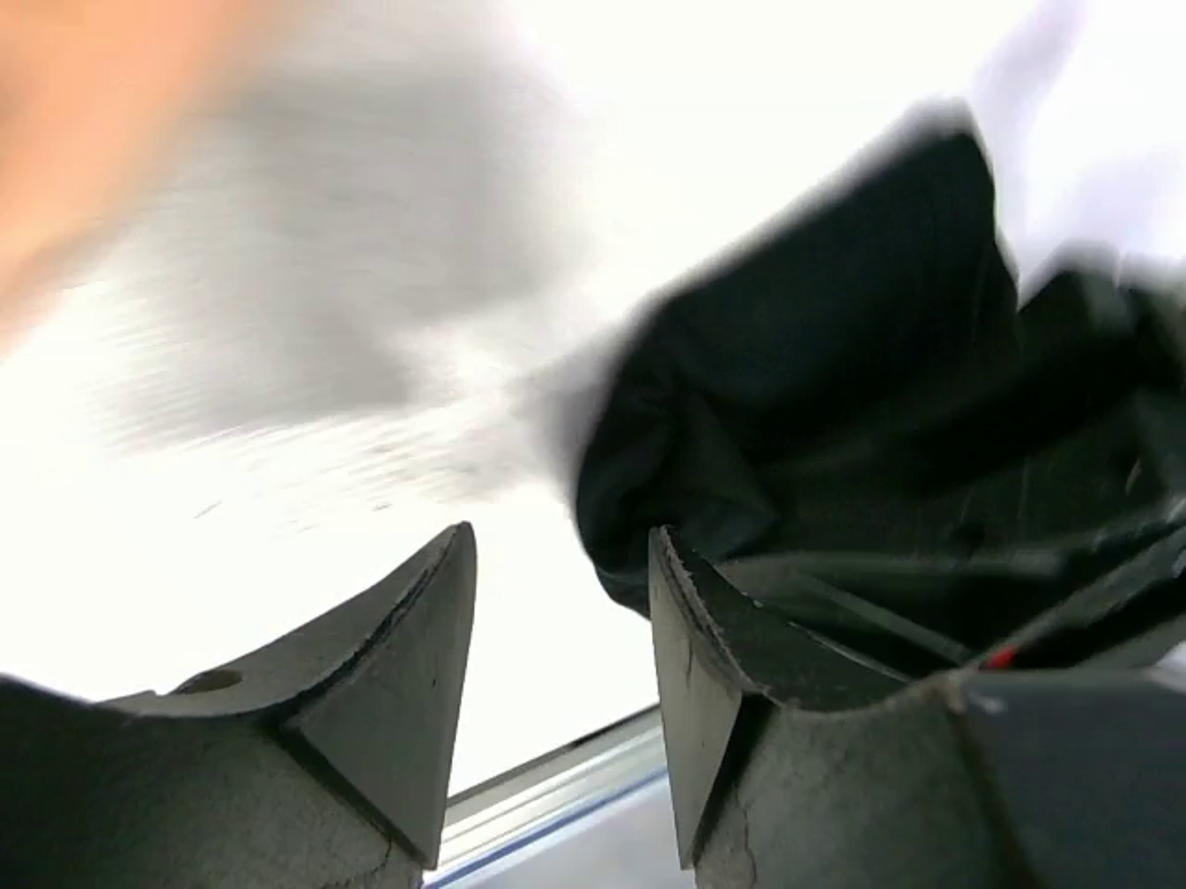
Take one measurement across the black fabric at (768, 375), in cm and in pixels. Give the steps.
Physical size ~ 15.4 cm
Edges: (584, 542), (990, 175)
Apparent size = sqrt((990 - 584)**2 + (542 - 175)**2) = 547 px
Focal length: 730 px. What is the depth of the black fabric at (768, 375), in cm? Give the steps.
Depth = focal length * physical size / apparent size = 730 * 15.4 / 547 = 20.6 cm
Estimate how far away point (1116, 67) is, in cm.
19.2
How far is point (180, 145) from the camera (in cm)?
11.3
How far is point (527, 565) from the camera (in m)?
0.229
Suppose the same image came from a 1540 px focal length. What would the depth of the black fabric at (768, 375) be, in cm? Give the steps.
Depth = focal length * physical size / apparent size = 1540 * 15.4 / 547 = 43.4 cm
